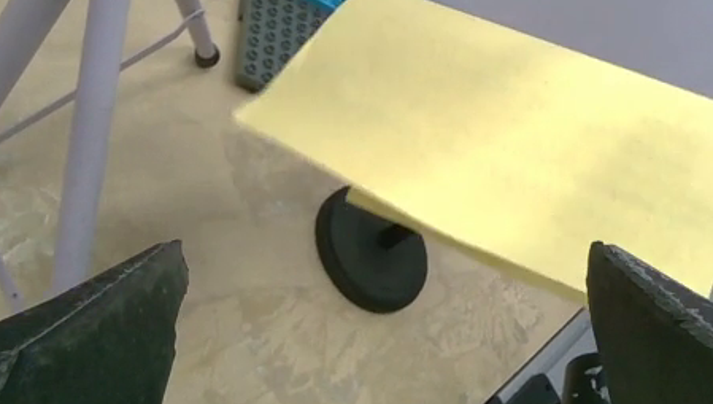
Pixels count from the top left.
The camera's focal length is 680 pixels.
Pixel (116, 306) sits 119 mm from the camera.
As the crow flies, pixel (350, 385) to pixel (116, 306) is 426 mm.
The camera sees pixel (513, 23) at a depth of 795 mm.
